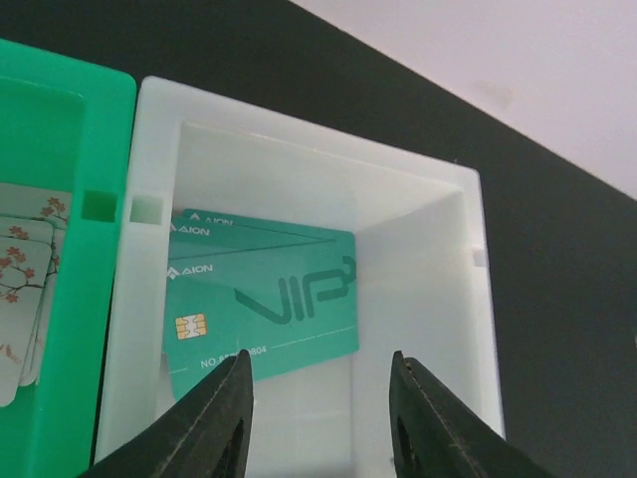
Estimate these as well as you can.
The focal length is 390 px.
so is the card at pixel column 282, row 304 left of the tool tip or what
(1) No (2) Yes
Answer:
(2) Yes
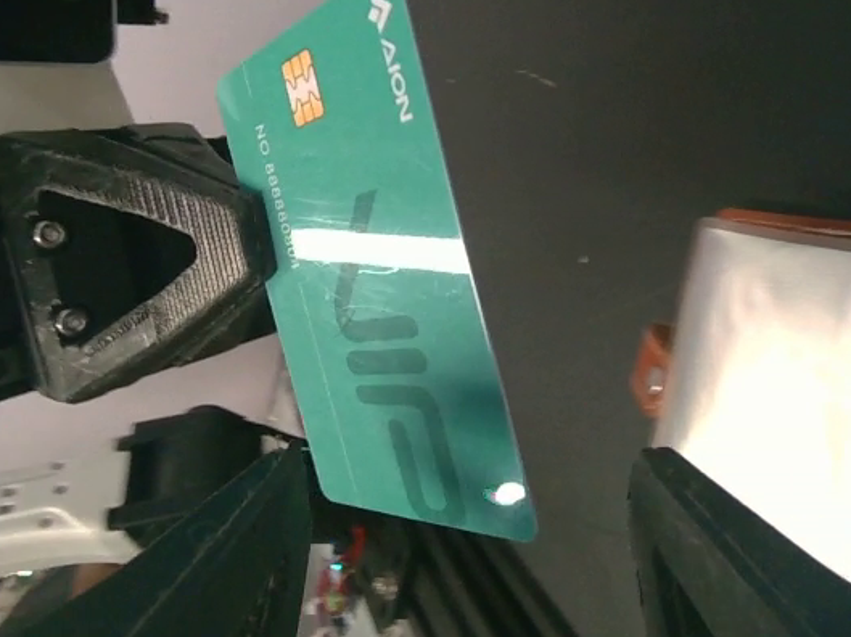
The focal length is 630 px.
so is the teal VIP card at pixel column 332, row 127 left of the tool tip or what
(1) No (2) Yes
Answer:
(2) Yes
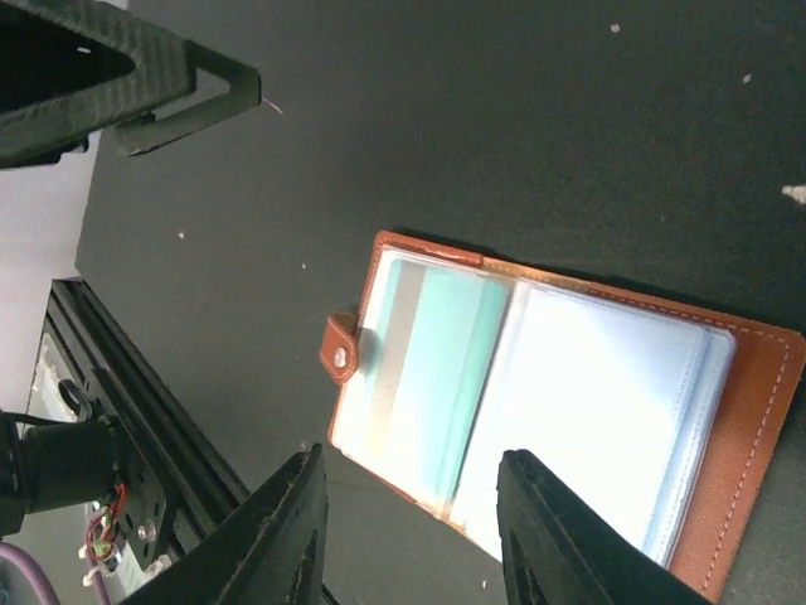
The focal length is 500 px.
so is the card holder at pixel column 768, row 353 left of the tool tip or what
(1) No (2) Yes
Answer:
(1) No
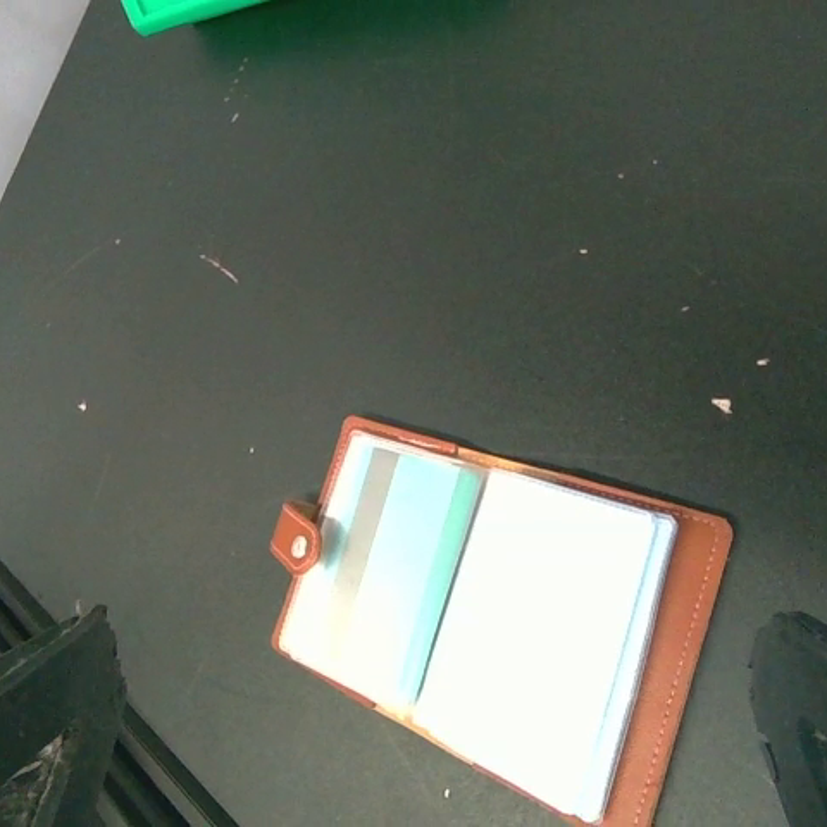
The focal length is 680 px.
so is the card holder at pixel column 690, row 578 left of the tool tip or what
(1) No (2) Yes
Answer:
(1) No
